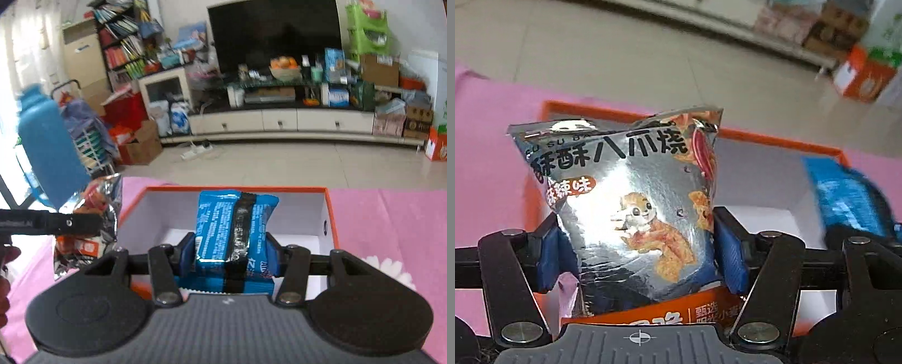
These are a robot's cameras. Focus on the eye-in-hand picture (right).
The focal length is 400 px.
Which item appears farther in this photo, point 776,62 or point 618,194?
point 776,62

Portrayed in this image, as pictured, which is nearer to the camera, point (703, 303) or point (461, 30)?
point (703, 303)

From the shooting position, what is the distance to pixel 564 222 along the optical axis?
120mm

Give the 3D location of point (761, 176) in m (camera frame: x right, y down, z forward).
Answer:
(0.075, -0.004, 0.358)

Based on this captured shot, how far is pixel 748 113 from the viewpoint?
4.509ft

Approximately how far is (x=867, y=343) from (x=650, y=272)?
0.239 ft

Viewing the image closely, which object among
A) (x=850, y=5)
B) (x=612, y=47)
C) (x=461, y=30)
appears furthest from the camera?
(x=850, y=5)

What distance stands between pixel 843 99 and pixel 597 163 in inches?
74.58

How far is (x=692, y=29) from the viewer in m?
1.56

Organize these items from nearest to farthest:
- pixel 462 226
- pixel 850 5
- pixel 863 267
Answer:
pixel 863 267, pixel 462 226, pixel 850 5

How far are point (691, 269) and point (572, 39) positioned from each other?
1258 millimetres

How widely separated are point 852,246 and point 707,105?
4.049ft

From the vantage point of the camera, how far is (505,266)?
84 millimetres

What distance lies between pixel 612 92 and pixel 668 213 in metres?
1.07

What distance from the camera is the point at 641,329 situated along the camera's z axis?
68mm

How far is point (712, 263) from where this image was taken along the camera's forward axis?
0.13m

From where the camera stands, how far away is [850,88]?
177.1cm

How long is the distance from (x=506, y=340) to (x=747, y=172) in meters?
0.31

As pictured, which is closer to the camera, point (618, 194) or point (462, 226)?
point (618, 194)

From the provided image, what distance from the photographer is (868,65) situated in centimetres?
168.0

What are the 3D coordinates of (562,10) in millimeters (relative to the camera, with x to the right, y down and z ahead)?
(-415, -607, 1301)

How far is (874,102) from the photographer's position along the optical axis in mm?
1920

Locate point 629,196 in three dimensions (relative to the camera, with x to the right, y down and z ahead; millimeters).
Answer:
(-15, 4, 125)
